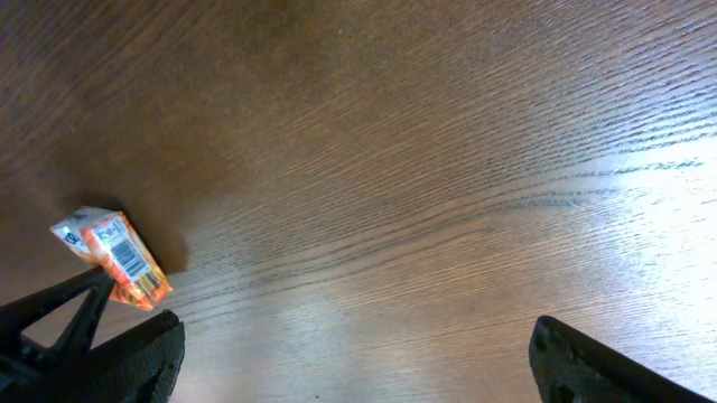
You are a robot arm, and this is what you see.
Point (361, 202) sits 21.3 cm from the camera.
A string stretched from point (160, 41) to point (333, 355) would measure 24.8 cm.
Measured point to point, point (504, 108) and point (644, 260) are 11.7 cm apart.
